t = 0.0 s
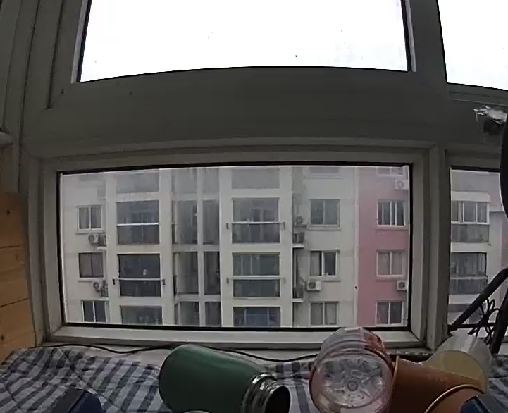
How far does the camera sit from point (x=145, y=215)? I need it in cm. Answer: The camera is 74.9 centimeters from point (x=145, y=215).
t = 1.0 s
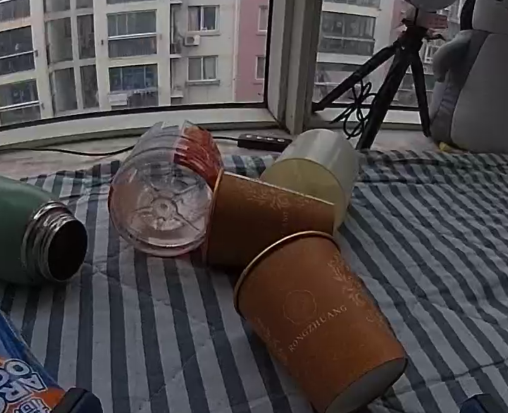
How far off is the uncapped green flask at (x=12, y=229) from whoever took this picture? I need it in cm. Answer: 27.2 centimeters.
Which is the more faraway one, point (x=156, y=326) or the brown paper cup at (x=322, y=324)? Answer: I'd go with point (x=156, y=326).
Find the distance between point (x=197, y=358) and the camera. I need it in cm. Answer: 24.9 centimeters.
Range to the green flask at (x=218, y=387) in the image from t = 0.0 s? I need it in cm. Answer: It's about 37.5 centimeters away.
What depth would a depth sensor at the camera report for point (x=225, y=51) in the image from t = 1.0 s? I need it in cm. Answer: 59.2 centimeters or so.
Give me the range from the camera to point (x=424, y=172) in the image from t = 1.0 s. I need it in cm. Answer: Roughly 48.9 centimeters from the viewpoint.
